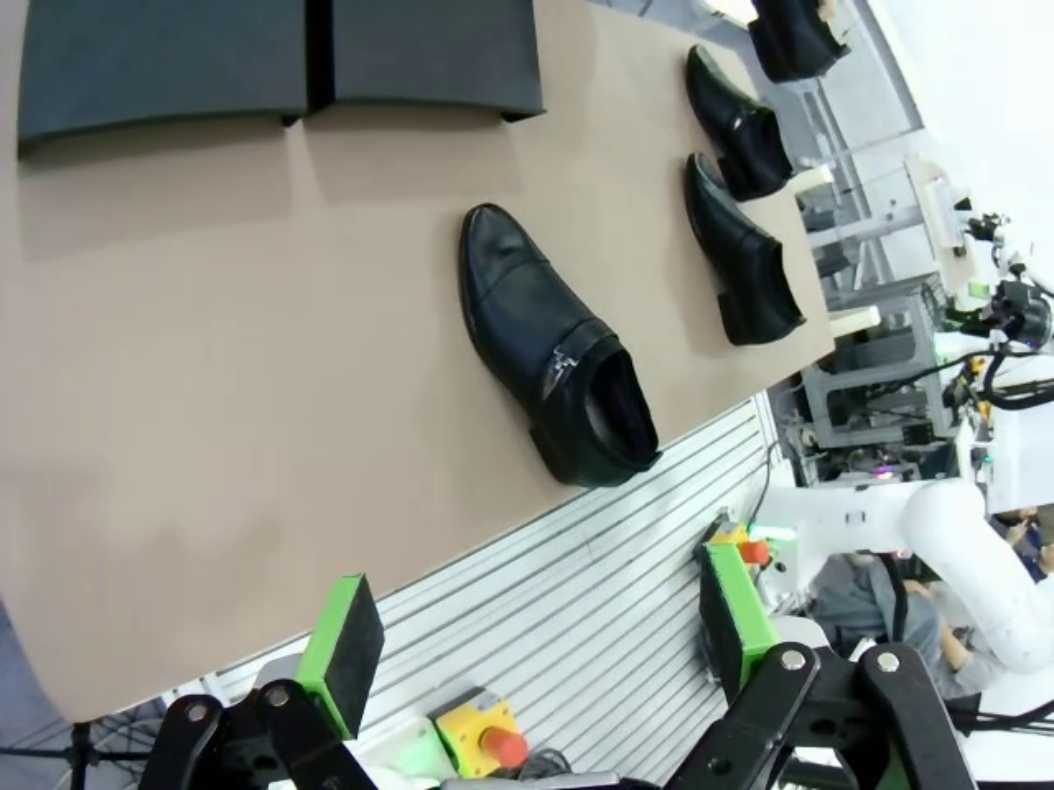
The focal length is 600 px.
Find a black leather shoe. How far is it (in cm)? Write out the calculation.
Position in the image: (554, 354)
Opposite edges: (468, 214), (628, 476)
Size in pixels = sqrt((628 - 468)**2 + (476 - 214)**2) = 307 px
Physical size ~ 26.8 cm
Distance = focal length * physical size / size in pixels = 600 * 26.8 / 307 = 52.4 cm
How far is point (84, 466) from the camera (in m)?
0.314
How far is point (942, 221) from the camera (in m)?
2.005
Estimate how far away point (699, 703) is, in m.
0.866
